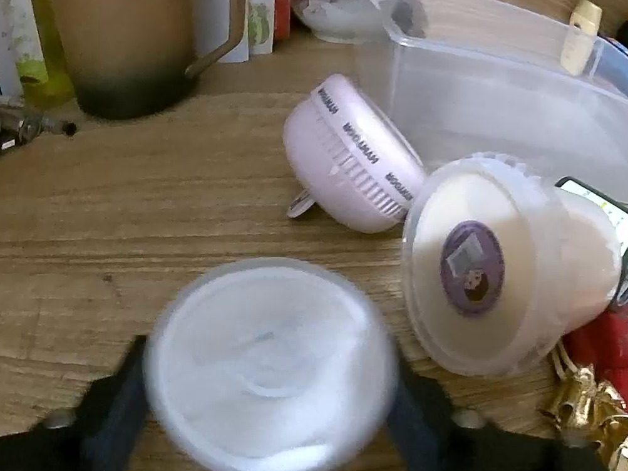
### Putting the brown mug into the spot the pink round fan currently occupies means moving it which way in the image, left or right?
Right.

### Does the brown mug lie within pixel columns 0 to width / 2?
Yes.

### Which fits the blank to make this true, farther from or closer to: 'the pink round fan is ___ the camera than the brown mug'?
Closer to.

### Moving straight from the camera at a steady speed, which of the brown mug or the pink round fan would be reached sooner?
The pink round fan.

